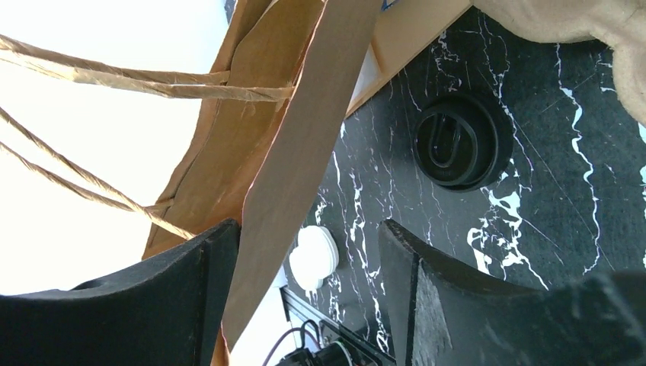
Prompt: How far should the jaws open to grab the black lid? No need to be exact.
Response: 8 centimeters

